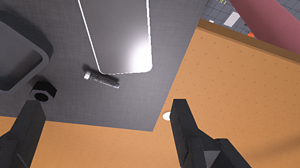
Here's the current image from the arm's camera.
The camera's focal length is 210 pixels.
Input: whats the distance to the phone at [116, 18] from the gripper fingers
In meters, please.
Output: 0.113
